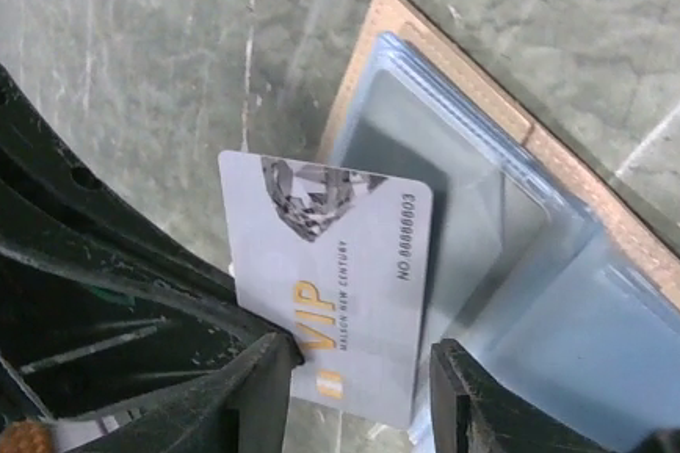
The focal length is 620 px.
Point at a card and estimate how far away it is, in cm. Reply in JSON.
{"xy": [332, 262], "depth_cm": 16.1}
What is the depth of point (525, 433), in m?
0.085
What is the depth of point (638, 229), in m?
0.122
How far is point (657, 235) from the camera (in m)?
0.120
